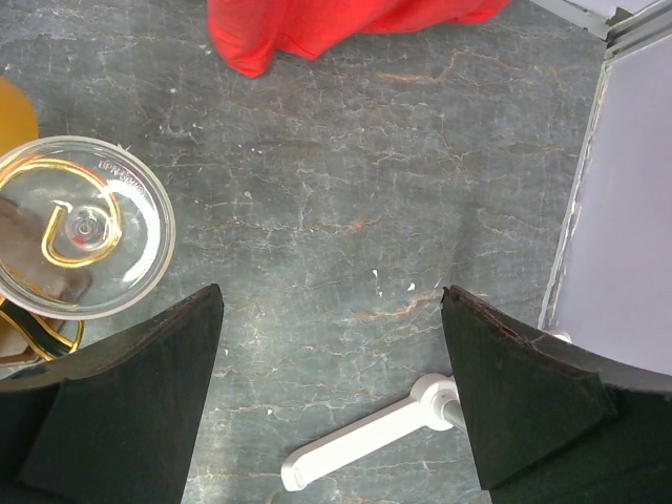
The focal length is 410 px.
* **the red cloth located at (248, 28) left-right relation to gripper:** left
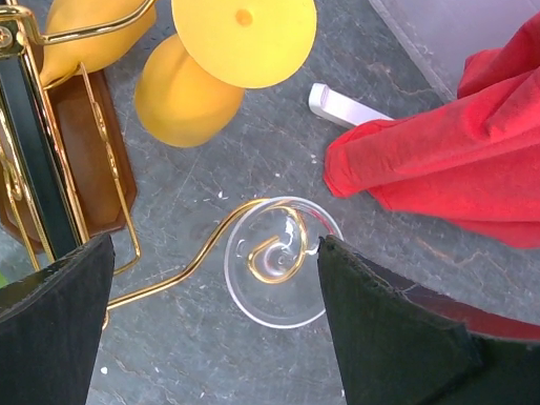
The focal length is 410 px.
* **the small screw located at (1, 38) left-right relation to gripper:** left
